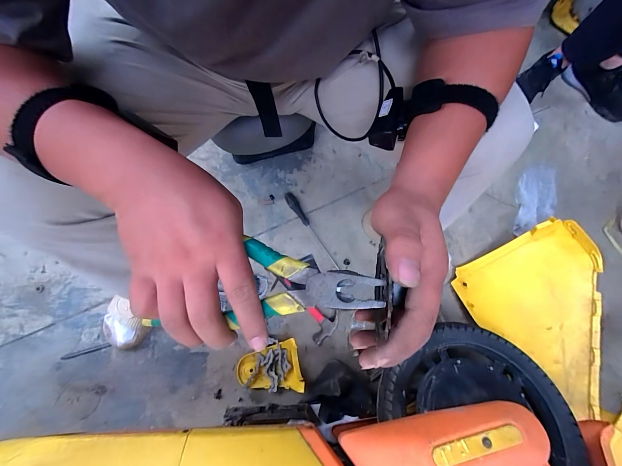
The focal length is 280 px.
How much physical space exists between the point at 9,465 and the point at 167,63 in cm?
61.1

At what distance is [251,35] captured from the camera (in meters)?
0.283

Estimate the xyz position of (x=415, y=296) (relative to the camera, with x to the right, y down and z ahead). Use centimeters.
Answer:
(7.3, 4.4, 19.7)

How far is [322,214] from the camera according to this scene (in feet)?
2.734

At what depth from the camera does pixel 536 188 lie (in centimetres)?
87.1

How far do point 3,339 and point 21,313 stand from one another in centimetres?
6.5

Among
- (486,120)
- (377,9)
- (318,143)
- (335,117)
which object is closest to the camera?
(486,120)

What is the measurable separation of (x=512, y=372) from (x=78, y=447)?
0.809 m

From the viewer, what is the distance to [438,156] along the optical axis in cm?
25.0

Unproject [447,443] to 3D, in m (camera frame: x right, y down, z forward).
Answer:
(0.209, 0.321, 0.431)

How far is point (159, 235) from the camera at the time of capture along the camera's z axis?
0.673 feet

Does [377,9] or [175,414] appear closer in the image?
[377,9]

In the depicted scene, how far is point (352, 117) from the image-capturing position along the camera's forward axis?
16.98 inches

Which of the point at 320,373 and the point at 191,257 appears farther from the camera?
the point at 320,373

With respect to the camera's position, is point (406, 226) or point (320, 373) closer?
point (406, 226)

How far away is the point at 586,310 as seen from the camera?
666 mm

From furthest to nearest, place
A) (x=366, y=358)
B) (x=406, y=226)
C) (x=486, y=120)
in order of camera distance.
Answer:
(x=486, y=120)
(x=366, y=358)
(x=406, y=226)

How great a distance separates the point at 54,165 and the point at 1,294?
81.5cm

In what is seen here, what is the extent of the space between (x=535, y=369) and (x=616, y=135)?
91.2cm

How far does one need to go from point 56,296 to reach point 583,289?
133.3 cm

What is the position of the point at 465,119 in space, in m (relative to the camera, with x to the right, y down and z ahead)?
(0.147, -0.108, 0.263)

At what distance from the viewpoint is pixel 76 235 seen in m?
0.338

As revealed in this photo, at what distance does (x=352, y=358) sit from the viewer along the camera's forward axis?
70.7 cm
